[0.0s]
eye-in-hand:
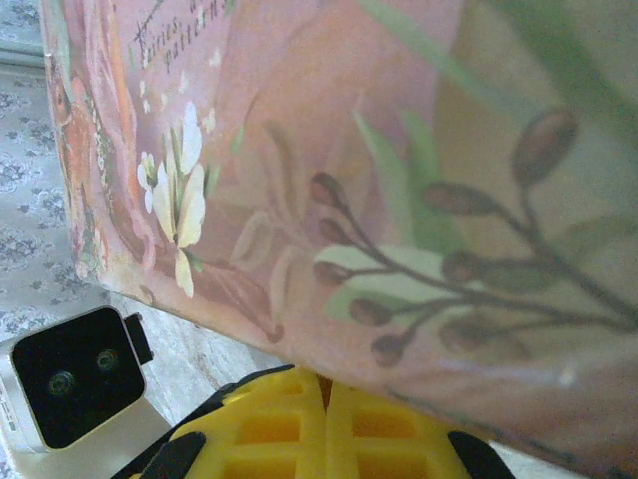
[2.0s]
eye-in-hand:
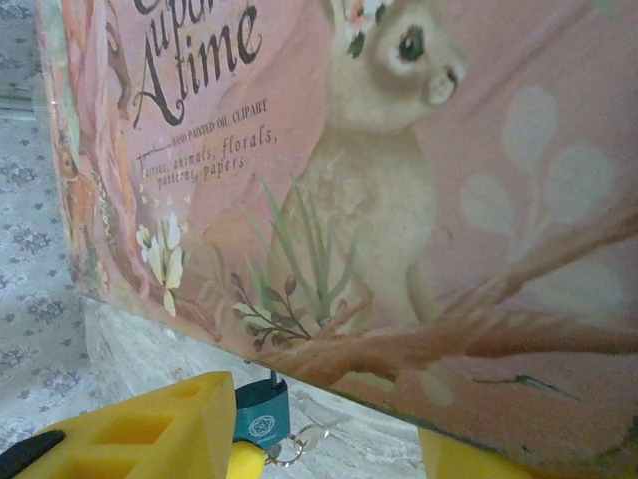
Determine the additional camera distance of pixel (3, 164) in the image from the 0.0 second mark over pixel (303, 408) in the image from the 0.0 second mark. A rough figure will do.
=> 20in
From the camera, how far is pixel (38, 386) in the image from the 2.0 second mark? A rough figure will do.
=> 23in
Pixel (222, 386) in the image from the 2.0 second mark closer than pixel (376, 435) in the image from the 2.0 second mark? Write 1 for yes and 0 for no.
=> 1
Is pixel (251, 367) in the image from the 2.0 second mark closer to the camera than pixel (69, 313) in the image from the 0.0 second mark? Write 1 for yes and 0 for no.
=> 1
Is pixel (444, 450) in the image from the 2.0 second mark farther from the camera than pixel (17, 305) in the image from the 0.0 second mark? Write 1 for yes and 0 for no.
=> 0
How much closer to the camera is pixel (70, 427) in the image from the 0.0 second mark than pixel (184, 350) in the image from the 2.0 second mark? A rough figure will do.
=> 7in
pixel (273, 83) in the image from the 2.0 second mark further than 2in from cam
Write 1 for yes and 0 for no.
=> 1
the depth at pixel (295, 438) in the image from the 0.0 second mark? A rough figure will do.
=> 3in
